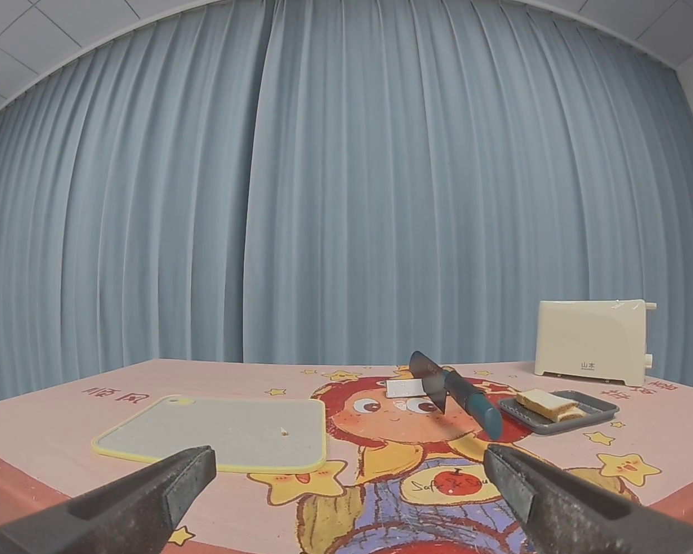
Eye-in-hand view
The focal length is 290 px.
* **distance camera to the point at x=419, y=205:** 4 feet
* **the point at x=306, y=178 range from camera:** 4 feet
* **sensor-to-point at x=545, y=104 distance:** 4 feet
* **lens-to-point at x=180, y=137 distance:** 4 feet
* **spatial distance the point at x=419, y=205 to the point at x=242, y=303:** 3 feet
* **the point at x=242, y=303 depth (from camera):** 4 feet
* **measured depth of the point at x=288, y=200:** 4 feet
